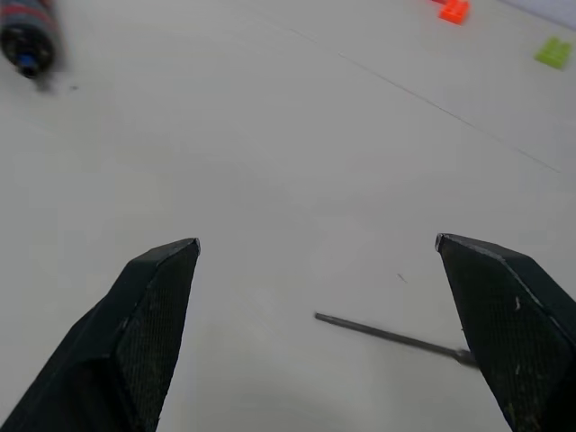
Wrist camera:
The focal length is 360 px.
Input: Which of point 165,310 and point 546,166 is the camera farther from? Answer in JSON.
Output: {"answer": "point 546,166"}
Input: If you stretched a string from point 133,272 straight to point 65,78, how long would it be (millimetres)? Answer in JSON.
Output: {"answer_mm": 257}
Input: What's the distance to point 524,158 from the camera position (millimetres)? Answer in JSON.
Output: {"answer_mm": 292}
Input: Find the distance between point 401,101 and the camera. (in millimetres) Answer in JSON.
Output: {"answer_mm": 314}
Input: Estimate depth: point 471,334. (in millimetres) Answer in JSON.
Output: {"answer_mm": 83}
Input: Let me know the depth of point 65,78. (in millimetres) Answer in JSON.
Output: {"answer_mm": 259}
